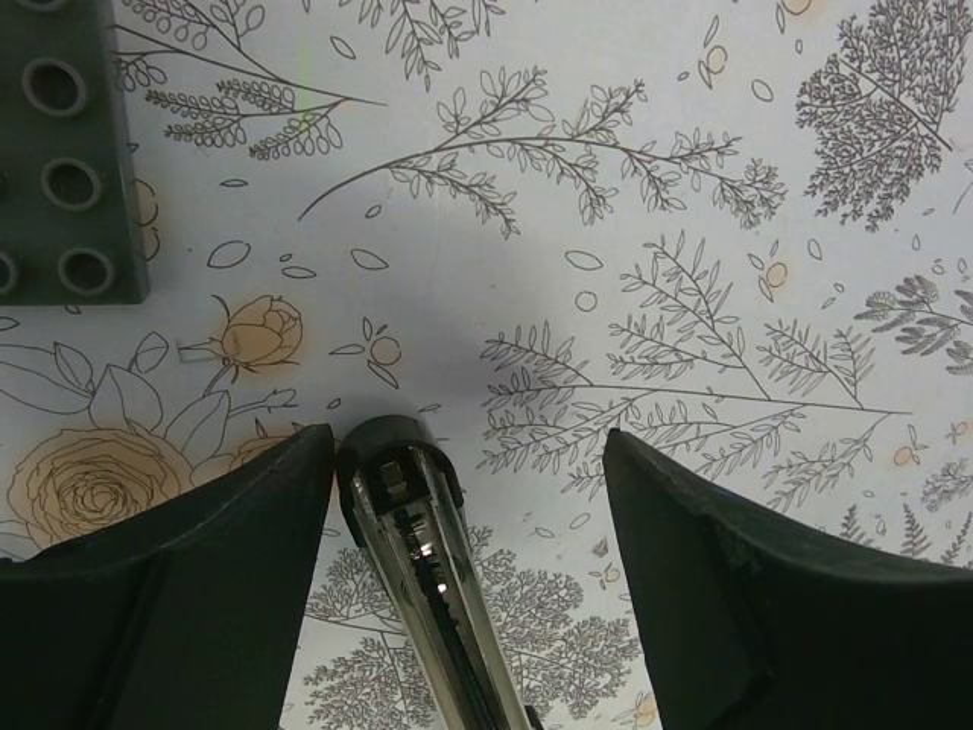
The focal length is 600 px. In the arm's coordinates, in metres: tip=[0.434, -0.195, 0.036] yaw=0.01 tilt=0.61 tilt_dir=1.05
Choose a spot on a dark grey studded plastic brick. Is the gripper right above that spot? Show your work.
Dark grey studded plastic brick: pixel (61, 152)
Going straight down, the gripper lands at: (451, 418)
Offset right in the picture ≈ -0.076 m
Offset up in the picture ≈ 0.069 m
Picture right, in the arm's axes = (cos(yaw), sin(yaw)) = (cos(0.01), sin(0.01)) = (1.000, 0.010)
Picture up, in the arm's axes = (-sin(yaw), cos(yaw)) = (-0.010, 1.000)
Move = offset right × picture right + offset up × picture up = -0.076 × (1.000, 0.010) + 0.069 × (-0.010, 1.000) = (-0.077, 0.068) m
Target = tip + move = (0.434, -0.195) + (-0.077, 0.068) = (0.357, -0.127) m
Length of the move = √((-0.077)² + 0.068²) = 0.103 m
Lined up (within 0.02 m)? 0.103 ≥ 0.02, so no
